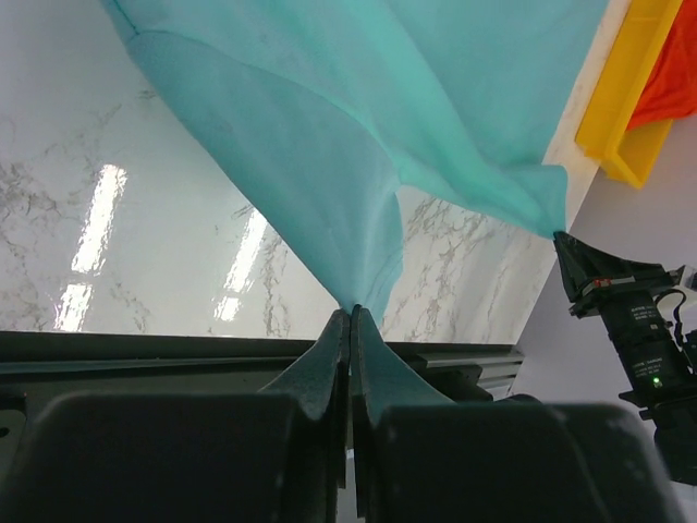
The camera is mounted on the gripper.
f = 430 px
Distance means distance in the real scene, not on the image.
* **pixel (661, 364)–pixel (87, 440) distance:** 22 inches.
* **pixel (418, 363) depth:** 21 inches.
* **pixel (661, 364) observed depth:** 18 inches.
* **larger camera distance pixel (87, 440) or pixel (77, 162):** Pixel (77, 162).
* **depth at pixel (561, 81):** 21 inches.
